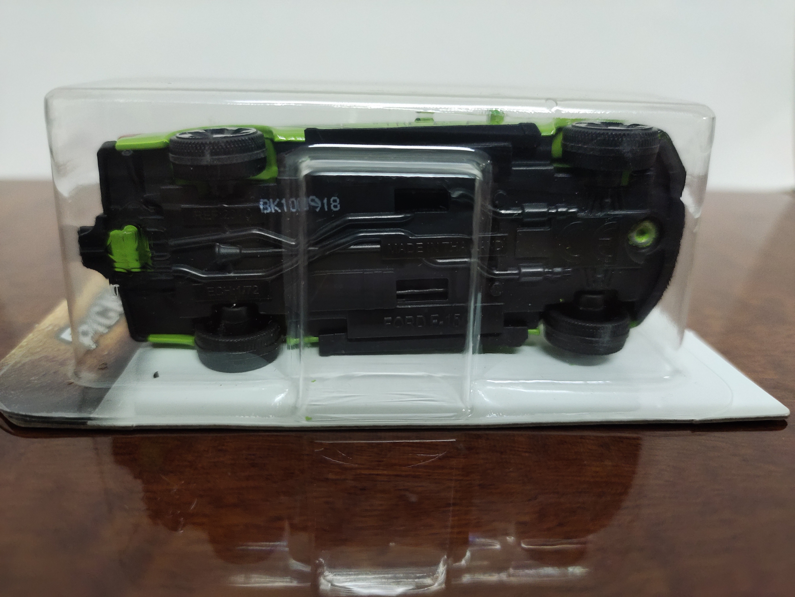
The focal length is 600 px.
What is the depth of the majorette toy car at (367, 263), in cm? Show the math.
Edges: (77, 245), (682, 233)
True size ≈ 8.4 cm
Apparent size = √((682 − 77)² + (245 − 233)²) = 605 px
Depth = focal length × true size / apparent size = 600 × 8.4 / 605 = 8.3 cm
